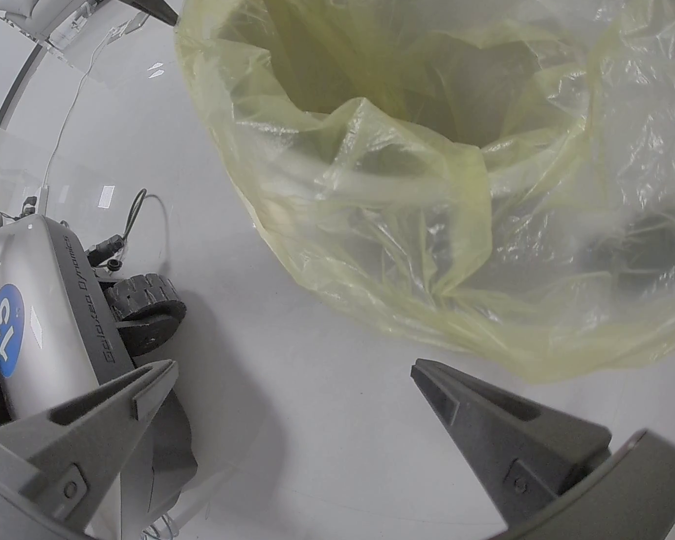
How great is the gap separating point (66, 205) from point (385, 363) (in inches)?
34.42

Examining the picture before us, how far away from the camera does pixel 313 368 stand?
1.063ft

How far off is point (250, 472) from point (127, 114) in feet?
2.728

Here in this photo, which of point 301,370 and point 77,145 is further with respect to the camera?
point 77,145

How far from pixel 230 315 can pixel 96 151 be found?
62.8 cm

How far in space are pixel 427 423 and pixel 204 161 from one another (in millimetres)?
523

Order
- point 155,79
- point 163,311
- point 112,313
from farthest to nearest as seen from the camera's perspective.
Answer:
point 155,79 → point 163,311 → point 112,313

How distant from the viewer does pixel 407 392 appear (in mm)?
305

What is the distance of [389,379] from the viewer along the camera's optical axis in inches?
12.18

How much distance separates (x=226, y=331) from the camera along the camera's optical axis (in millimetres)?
345

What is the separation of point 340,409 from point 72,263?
1.204 ft

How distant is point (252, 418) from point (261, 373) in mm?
75

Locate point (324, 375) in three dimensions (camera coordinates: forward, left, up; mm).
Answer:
(321, 15, -137)

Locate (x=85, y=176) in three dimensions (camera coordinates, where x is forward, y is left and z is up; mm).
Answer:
(440, 669, 237)

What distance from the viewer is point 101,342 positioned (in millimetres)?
171

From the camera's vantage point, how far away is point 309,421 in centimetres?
31.9

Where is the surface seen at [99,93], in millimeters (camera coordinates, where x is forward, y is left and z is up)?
(475, 770, 577)

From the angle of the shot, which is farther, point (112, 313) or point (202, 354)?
point (202, 354)

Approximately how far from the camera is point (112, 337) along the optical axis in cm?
18.8

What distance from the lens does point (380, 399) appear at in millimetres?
309

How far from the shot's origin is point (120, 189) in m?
0.409

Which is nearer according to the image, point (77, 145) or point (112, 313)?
point (112, 313)

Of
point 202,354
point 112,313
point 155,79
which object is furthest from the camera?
point 155,79
